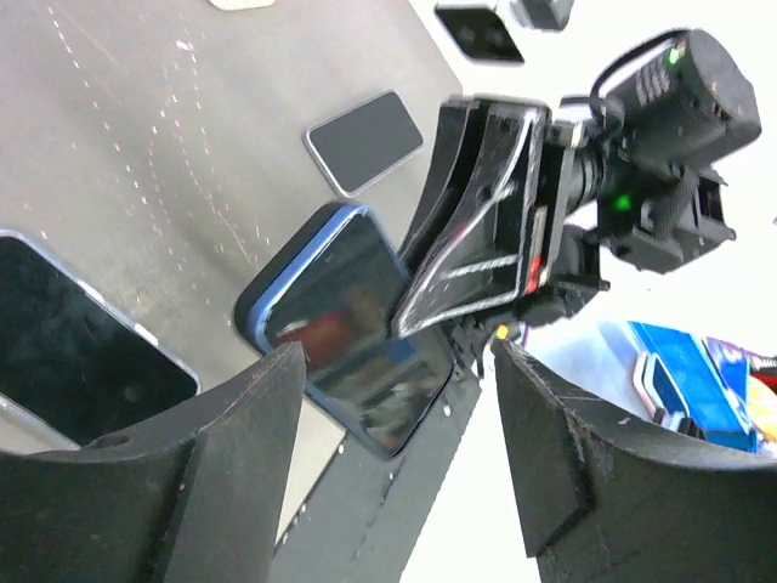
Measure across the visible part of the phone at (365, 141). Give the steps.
Real size ≈ 7.0 cm
Edge pixels: (347, 111), (384, 173)
Size in the image = √((384 − 347)² + (173 − 111)²) = 72 px
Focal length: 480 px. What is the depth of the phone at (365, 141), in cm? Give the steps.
Depth = focal length × real size / size in the image = 480 × 7.0 / 72 = 46.7 cm
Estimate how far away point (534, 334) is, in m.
0.615
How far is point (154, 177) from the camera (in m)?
0.333
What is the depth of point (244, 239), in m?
0.370
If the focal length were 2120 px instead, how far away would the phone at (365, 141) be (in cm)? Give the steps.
Depth = focal length × real size / size in the image = 2120 × 7.0 / 72 = 206.1 cm
